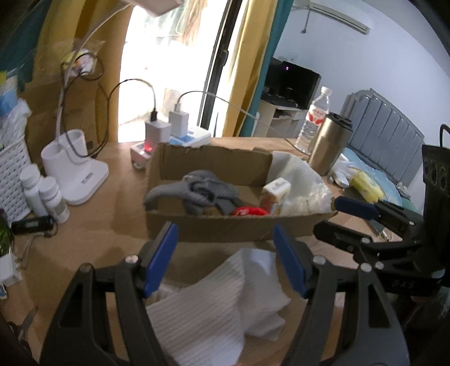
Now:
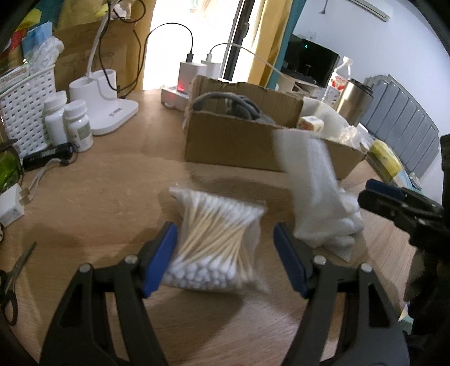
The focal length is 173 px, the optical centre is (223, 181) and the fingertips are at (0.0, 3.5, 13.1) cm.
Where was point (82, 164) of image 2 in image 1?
[63, 237]
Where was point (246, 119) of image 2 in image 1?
[196, 216]
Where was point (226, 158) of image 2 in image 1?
[187, 238]
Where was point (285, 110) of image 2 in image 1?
[253, 168]
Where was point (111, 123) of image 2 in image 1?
[84, 194]
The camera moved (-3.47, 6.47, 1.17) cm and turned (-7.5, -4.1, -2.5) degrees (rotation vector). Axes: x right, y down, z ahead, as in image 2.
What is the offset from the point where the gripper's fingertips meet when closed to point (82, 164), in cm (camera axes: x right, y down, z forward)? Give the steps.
Same point in image 1: (63, 237)
Lens distortion: too large to triangulate
Depth by eye ≈ 15.2 cm
Right of the camera ≈ -16.6 cm
Down from the camera ≈ -2.1 cm
From the fingertips = (right, down, depth) − fingertips = (-16.6, -2.1, 15.2) − (0.0, 3.5, 13.1) = (-16.6, -5.6, 2.1) cm
If I closed now, would that point be between the fingertips? no
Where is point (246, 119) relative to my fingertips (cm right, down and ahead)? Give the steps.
Same point in image 1: (196, 216)
Lens distortion: small
Corrected for the turn = (196, 216) rotated by (7.5, 4.1, 2.5) degrees = (208, 192)
Parallax in y = 192 − 119 = 73 px
Pixels from centre = 192 − 181 = 11 px
Depth = (focal length × move down − pixels from centre × move ahead) / parallax = (173 × 6.47 − 11 × 1.17) / 73 = (1119.31 − 12.87) / 73 = 1106.44 / 73 = 15.2 cm
Right of the camera ≈ 2.1 cm
Down from the camera ≈ -5.7 cm
From the fingertips = (right, down, depth) − fingertips = (2.1, -5.7, 15.2) − (0.0, 3.5, 13.1) = (2.1, -9.2, 2.1) cm
If I closed now, would that point be between the fingertips? no
